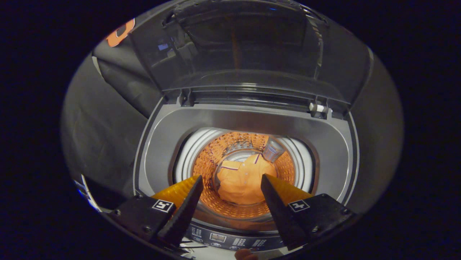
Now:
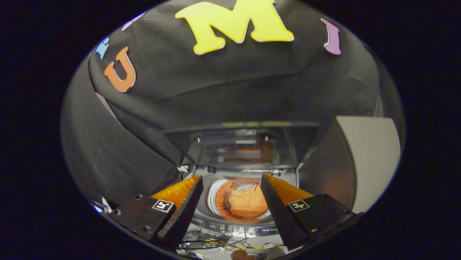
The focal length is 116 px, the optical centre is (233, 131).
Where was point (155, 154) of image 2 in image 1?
[137, 114]
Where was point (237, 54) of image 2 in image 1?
out of view
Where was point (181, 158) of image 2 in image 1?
hidden
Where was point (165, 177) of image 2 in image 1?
hidden
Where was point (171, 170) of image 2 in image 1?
hidden
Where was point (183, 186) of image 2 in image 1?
on the gripper
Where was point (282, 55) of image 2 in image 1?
out of view
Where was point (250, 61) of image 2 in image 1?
out of view
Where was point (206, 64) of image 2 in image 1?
out of view
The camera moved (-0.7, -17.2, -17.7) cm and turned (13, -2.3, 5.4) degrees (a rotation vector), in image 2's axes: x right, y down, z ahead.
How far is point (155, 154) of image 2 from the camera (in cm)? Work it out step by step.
In image 1: (137, 114)
Lens distortion: too large to triangulate
Depth by eye ≈ 86.9 cm
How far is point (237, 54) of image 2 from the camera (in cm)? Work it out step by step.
In image 1: out of view, so can't triangulate
Depth by eye ≈ 33.1 cm
